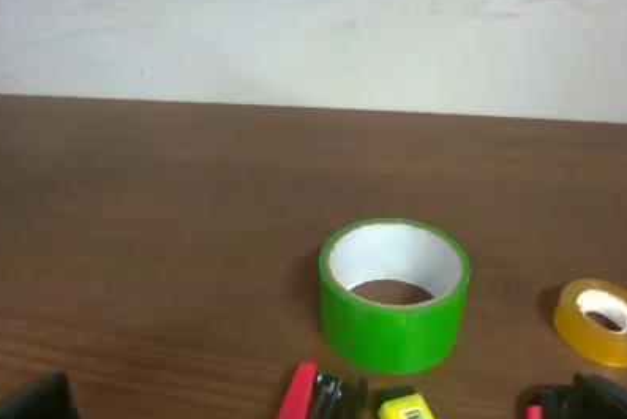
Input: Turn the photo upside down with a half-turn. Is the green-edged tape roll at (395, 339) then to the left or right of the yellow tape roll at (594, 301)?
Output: Right.
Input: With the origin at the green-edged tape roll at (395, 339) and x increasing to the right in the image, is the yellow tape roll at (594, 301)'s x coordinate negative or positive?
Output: Positive.
